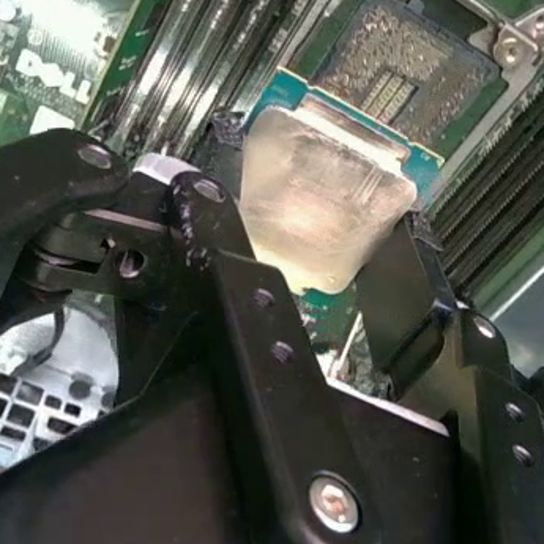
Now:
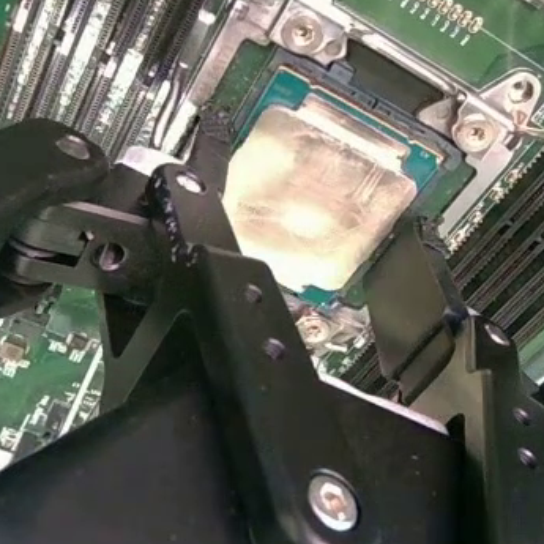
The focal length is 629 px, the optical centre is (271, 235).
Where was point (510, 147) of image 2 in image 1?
[534, 64]
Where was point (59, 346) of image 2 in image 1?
hidden
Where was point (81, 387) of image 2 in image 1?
hidden
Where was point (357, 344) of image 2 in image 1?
hidden
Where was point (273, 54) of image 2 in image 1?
out of view
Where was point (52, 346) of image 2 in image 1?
hidden
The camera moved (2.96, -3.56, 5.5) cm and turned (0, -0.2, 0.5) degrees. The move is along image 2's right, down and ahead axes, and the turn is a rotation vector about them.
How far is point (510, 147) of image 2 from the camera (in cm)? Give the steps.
Match in image 1: (534, 64)
Lens distortion: small
With the camera's turn undone = (534, 64) rotated by (0, 0.2, -0.5) degrees = (535, 61)
Parallax in y = 61 - 147 = -86 px
Pixels from centre = 61 - 235 = -174 px
Depth = (focal length · move down - pixels from centre · move ahead) / parallax = (629 · (-3.56) - (-174) · 5.5) / (-86) = (-2239.24 - (-957)) / (-86) = -1282.24 / (-86) = 14.9 cm
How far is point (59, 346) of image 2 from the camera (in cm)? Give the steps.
Match in image 1: hidden, so can't triangulate
Estimated depth ≈ 18.9 cm
